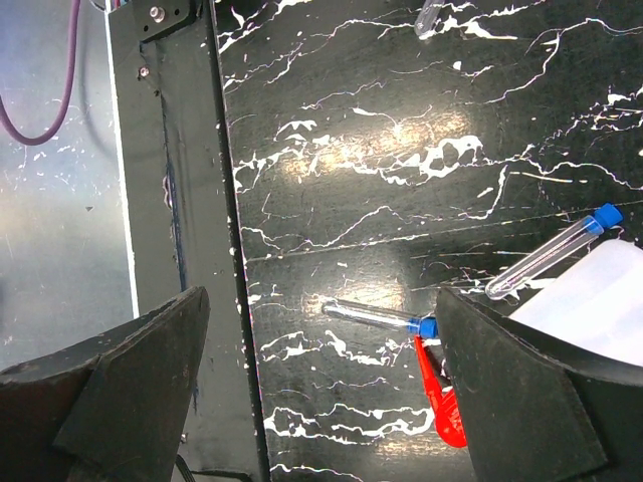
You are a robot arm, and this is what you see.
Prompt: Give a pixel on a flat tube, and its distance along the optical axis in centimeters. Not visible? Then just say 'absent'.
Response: (372,312), 29 cm

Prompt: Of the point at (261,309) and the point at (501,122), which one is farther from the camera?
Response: The point at (261,309).

